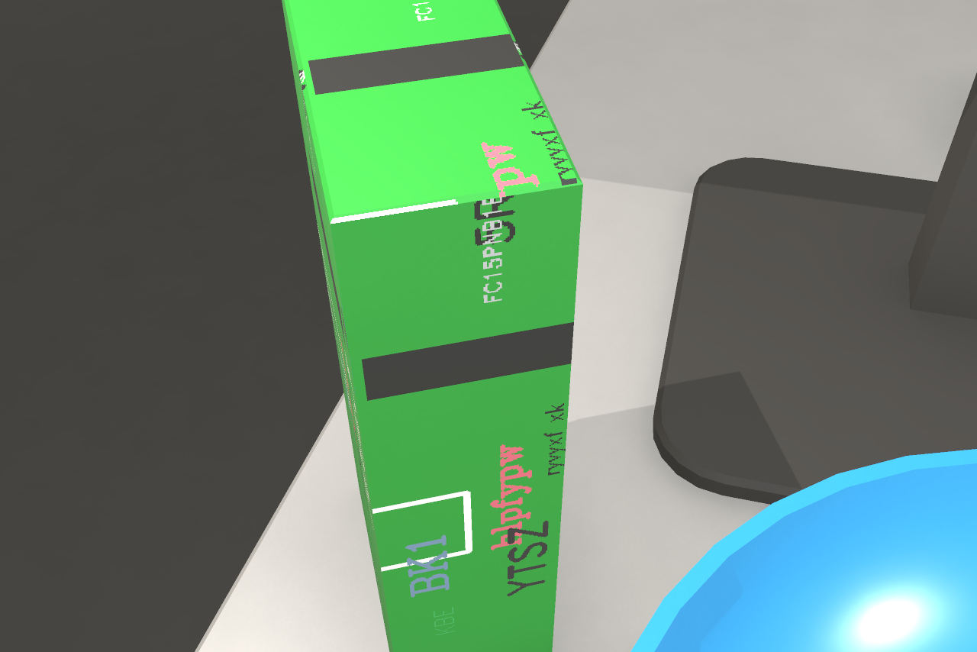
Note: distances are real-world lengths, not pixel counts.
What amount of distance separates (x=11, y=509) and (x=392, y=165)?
1247 millimetres

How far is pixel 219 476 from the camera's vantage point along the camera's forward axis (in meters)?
1.301

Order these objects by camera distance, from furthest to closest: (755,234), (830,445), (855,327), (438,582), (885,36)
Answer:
(885,36), (755,234), (855,327), (830,445), (438,582)

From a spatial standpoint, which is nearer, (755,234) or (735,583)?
(735,583)

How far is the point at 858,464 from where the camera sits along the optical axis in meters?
0.346

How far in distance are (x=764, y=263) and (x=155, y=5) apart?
1890mm

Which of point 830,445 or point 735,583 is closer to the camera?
point 735,583

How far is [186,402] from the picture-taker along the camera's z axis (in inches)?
54.36

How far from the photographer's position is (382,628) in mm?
319

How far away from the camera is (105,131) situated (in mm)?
1783

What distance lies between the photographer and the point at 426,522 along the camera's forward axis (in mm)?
221

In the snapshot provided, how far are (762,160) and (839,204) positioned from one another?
0.038 m

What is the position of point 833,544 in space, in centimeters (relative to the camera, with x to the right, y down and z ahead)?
(5.9, 3.7, 18.8)

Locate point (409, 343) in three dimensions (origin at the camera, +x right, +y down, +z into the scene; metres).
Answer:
(-0.013, 0.003, 0.183)

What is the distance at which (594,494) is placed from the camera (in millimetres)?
351

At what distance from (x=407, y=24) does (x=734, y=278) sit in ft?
0.772

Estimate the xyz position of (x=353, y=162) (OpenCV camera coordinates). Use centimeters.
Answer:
(-2.1, -2.5, 17.0)

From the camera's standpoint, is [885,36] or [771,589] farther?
[885,36]

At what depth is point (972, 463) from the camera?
0.623ft

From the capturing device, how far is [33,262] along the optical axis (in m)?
1.566

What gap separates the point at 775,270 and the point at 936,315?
58 mm

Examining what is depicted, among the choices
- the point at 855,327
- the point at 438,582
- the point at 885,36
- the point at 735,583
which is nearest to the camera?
the point at 735,583

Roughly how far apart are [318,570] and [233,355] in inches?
44.87
